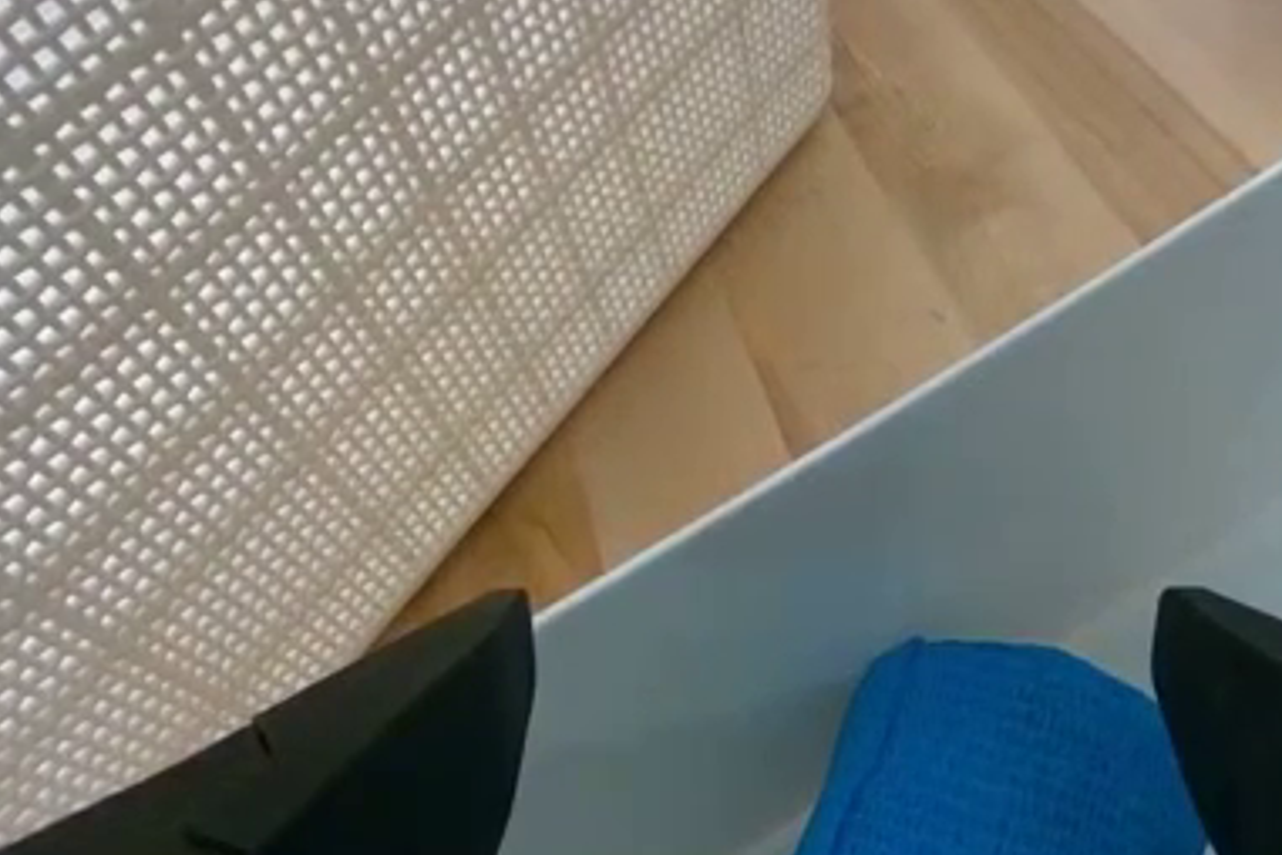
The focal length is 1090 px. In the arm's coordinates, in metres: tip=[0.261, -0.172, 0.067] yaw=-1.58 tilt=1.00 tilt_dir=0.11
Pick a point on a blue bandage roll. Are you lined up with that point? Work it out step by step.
Blue bandage roll: at (974, 829)
Spot straight below the gripper: (889, 769)
Gap right in the image ≈ 0.010 m
Gap up in the image ≈ -0.009 m
Image right, in the arm's axes = (cos(yaw), sin(yaw)) = (cos(-1.58), sin(-1.58)) = (-0.009, -1.000)
Image up, in the arm's axes = (-sin(yaw), cos(yaw)) = (1.000, -0.009)
Move = gap right × image right + gap up × image up = 0.010 × (-0.009, -1.000) + (-0.009) × (1.000, -0.009) = (-0.009, -0.010) m
Goal = tip + move = (0.261, -0.172) + (-0.009, -0.010) = (0.252, -0.182) m
Distance to move = √((-0.009)² + (-0.010)²) = 0.013 m
Lined up (within 0.02 m)? 0.013 < 0.02, so yes
